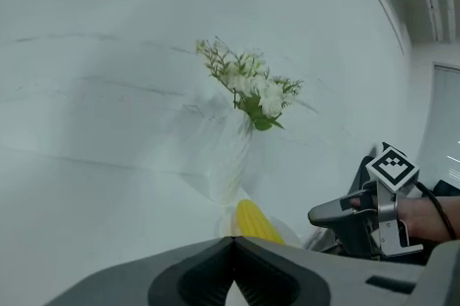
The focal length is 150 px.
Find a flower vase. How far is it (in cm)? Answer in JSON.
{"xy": [230, 158], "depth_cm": 30.9}
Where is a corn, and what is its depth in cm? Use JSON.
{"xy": [253, 222], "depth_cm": 23.2}
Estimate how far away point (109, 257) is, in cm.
13.9
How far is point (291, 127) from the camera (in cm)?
52.2
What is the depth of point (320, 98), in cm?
51.8
